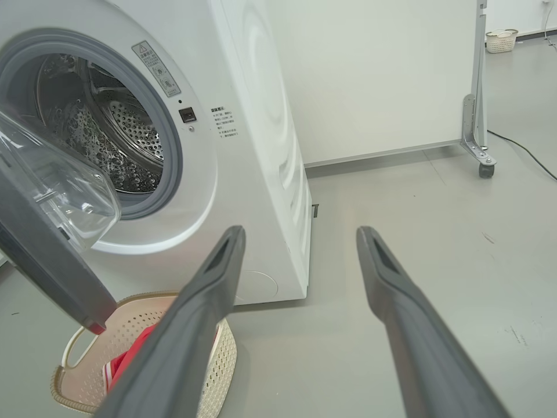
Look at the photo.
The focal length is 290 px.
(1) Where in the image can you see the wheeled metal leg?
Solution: (478, 139)
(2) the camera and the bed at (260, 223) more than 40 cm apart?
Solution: not in this picture
